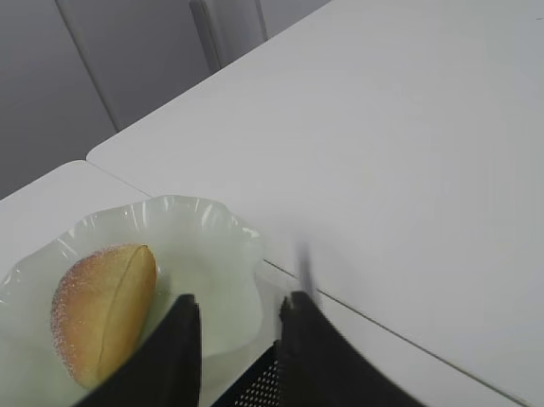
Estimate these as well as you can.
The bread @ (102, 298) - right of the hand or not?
No

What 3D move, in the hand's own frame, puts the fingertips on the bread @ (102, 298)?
Left 92mm, down 120mm, forward 175mm

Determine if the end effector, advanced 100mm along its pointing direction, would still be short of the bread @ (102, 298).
Yes

